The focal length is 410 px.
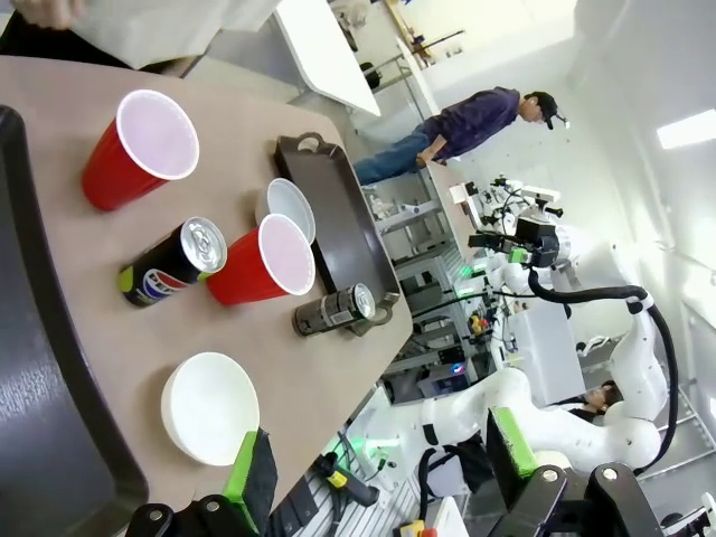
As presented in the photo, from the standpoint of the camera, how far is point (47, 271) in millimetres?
277

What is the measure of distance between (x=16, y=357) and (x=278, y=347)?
362mm

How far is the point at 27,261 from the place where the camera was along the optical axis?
10.89 inches

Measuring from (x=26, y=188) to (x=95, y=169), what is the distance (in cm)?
7.6

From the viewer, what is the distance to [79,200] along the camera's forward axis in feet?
1.166

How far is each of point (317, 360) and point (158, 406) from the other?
0.297 m

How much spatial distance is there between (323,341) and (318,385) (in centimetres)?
8.1

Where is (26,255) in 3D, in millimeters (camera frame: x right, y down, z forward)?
(-283, -19, 276)

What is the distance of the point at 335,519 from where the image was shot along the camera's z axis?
0.720m

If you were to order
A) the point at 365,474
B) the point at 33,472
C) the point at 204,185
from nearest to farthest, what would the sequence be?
1. the point at 33,472
2. the point at 204,185
3. the point at 365,474

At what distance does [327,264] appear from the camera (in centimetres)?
71.7

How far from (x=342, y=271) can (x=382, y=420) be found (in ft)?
1.241

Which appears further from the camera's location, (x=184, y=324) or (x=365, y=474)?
(x=365, y=474)

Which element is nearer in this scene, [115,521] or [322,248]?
[115,521]

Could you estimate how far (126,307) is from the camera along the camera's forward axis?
378 mm

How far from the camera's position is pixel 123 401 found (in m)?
0.339

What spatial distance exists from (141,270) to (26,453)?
0.669 ft

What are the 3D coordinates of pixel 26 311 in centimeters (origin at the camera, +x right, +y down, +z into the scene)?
(-28.0, 3.0, 27.2)

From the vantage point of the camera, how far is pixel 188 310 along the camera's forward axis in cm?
45.0

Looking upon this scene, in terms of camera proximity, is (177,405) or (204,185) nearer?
(177,405)

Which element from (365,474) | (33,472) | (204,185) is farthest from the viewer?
(365,474)

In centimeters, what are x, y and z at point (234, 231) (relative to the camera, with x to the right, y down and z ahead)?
(-16.5, -6.6, 56.5)

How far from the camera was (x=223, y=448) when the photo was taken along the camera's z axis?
0.378 metres
